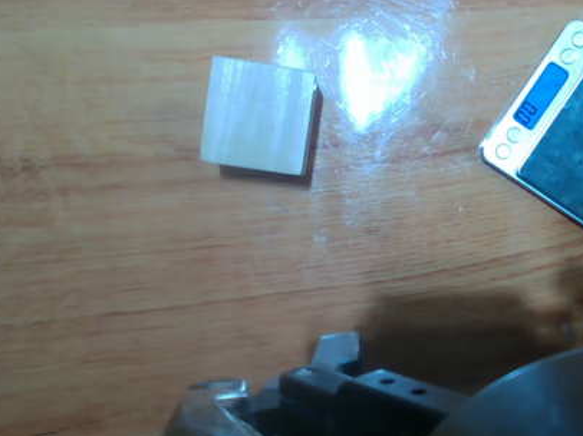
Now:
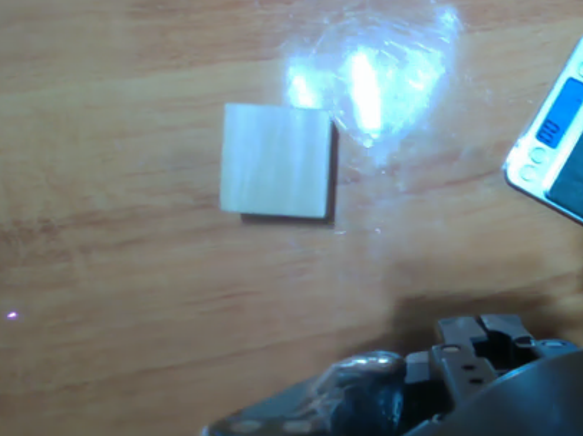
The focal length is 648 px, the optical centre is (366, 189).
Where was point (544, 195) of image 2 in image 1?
[516, 174]
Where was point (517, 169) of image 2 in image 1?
[493, 147]
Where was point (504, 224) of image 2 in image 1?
[476, 200]
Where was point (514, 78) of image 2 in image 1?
[498, 58]
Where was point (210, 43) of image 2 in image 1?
out of view
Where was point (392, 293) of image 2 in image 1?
[362, 257]
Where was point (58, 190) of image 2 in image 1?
[41, 130]
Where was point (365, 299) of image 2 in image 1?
[335, 261]
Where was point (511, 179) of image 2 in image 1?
[487, 157]
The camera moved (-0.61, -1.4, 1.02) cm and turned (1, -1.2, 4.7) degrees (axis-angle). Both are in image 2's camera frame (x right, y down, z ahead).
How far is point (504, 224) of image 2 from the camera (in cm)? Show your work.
Same point in image 1: (476, 200)
Lens distortion: small
Corrected for the turn = (476, 200) rotated by (-1, 1.2, -4.7) degrees = (491, 202)
Parallax in y = 202 - 224 = -22 px
Pixels from centre = 202 - 189 = 13 px
Depth = (focal length * move down - pixels from centre * move ahead) / parallax = (648 * (-1.4) - 13 * 1.02) / (-22) = (-907.2 - 13.26) / (-22) = -920.46 / (-22) = 41.8 cm
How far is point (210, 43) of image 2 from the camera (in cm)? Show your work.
Same point in image 1: out of view, so can't triangulate
Depth ~ 41.8 cm
